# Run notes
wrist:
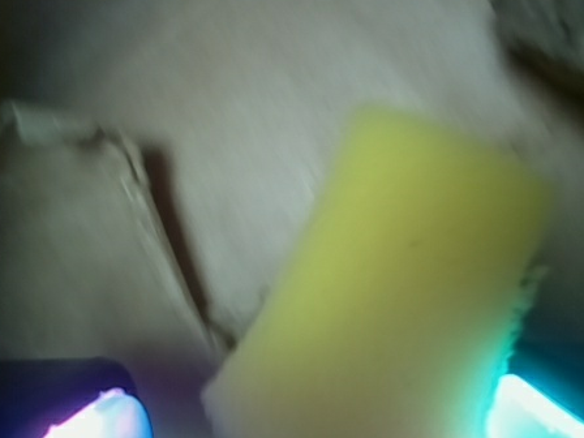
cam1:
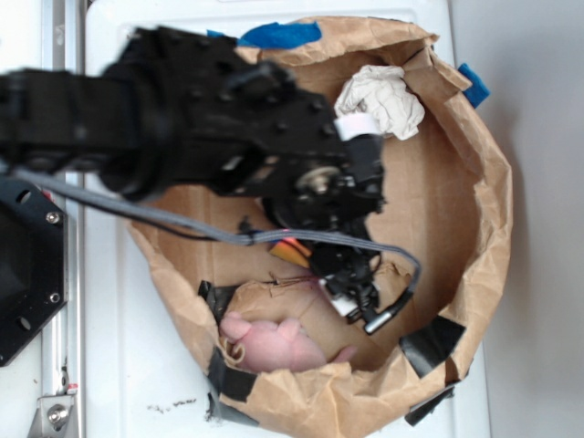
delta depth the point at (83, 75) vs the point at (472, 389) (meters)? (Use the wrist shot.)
0.025 meters
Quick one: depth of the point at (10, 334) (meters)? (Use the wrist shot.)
0.097 meters
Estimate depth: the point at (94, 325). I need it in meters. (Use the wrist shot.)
0.091 meters
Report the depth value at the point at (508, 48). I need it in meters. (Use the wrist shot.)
0.076 meters
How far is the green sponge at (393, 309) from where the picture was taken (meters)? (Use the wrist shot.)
0.075 meters
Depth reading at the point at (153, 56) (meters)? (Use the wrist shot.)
0.092 meters
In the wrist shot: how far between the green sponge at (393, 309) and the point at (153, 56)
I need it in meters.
0.072 meters
